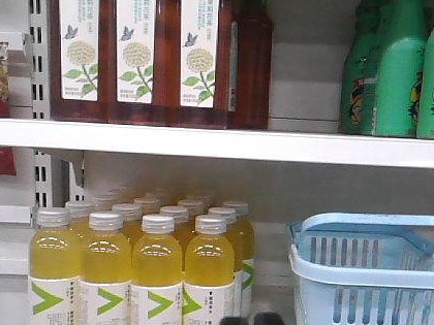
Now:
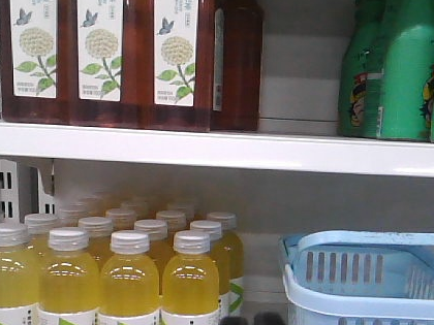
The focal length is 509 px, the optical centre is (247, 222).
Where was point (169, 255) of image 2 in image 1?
[191, 235]
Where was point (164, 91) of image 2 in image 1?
[189, 94]
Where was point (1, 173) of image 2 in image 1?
[37, 167]
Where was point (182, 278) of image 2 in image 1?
[202, 255]
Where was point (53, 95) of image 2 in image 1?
[94, 98]
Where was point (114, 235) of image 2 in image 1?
[144, 217]
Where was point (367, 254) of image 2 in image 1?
[365, 239]
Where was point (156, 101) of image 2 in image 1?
[181, 103]
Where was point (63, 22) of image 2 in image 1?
[104, 36]
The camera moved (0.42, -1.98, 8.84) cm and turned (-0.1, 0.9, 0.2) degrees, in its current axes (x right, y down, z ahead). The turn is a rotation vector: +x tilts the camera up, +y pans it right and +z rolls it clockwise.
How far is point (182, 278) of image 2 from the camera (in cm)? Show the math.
Match in image 1: (202, 255)
Lens distortion: small
With the camera's turn undone = (202, 255) rotated by (0.1, -0.9, -0.2) degrees = (194, 254)
Parallax in y = 254 - 278 = -24 px
Pixels from centre = 254 - 222 = 32 px
Depth = (focal length · move down - pixels from centre · move ahead) / parallax = (509 · (-1.98) - 32 · 8.84) / (-24) = (-1007.82 - 282.88) / (-24) = -1290.7 / (-24) = 53.8 cm
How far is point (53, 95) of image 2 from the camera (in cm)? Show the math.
Match in image 1: (94, 98)
Lens distortion: small
With the camera's turn undone = (94, 98) rotated by (0.1, -0.9, -0.2) degrees = (85, 97)
Parallax in x = 85 - 53 = 32 px
Pixels from centre = 85 - 247 = -162 px
Depth = (focal length · move right - pixels from centre · move ahead) / parallax = (509 · 0.42 - (-162) · 8.84) / 32 = (213.78 - (-1432.08)) / 32 = 1645.86 / 32 = 51.4 cm
